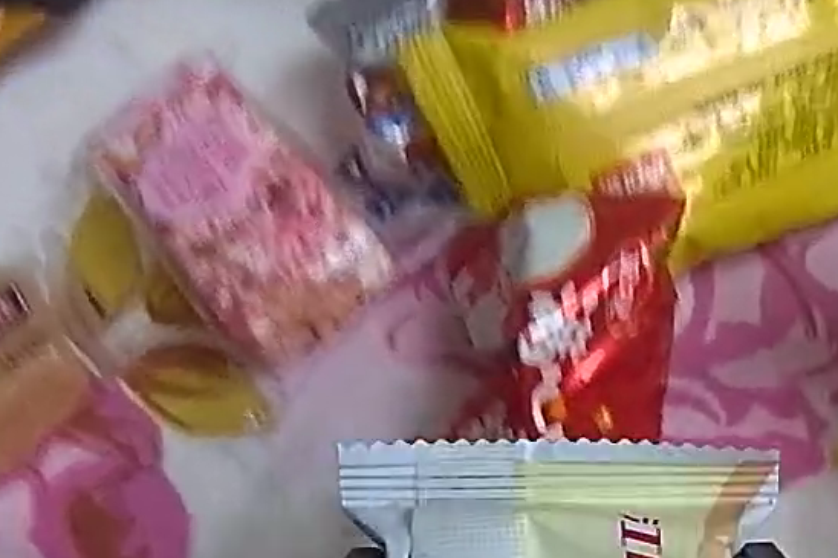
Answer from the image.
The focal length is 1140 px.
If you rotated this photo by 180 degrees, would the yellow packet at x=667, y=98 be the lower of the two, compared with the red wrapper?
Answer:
yes
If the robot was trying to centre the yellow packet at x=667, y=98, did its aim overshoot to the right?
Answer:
no
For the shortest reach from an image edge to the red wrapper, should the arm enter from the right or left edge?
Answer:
right
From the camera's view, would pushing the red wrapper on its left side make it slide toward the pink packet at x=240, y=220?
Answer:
no
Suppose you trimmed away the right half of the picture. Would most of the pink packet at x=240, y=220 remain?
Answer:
yes
